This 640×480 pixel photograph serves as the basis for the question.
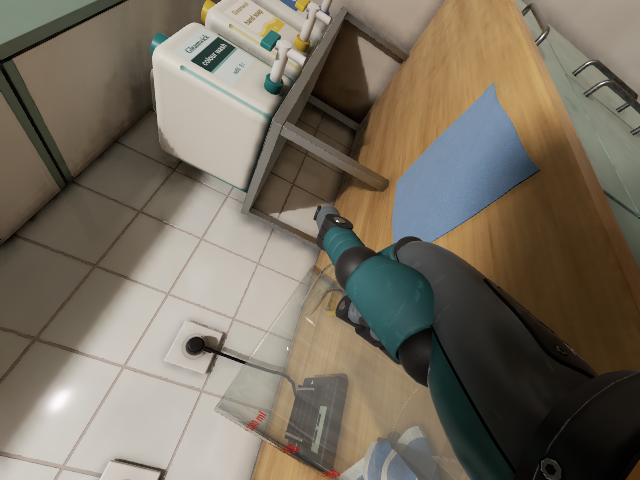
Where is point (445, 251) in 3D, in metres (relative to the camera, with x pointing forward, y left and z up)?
(0.120, -0.055, -0.005)

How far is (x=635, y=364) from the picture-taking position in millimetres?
136

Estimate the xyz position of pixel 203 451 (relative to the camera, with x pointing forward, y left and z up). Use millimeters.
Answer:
(507, 216, -391)

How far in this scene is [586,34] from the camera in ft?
2.486

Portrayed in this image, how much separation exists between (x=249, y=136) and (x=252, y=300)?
0.373m

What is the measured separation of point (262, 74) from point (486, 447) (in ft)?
2.117

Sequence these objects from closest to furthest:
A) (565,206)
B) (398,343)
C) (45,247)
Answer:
(398,343), (565,206), (45,247)

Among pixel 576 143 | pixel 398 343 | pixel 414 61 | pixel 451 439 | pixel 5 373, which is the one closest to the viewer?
pixel 451 439

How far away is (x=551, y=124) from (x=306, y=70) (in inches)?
19.50

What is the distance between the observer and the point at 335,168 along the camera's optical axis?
99.0 centimetres

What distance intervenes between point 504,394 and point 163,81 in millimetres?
646

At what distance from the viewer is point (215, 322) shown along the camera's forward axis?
23.98 inches

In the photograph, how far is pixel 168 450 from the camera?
1.602 feet

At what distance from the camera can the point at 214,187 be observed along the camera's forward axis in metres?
0.753

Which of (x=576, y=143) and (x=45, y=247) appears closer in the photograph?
(x=576, y=143)

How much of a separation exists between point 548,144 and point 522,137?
3.7cm

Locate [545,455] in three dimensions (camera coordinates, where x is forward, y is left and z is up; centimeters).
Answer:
(5.0, -4.1, -3.9)

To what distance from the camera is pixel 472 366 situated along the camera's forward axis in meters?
0.071

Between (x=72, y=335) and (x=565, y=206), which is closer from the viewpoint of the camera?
(x=565, y=206)

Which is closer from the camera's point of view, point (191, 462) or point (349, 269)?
point (349, 269)

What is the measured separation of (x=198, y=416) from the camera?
52.6 cm

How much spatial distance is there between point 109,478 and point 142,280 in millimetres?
332

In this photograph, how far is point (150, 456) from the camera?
0.476m
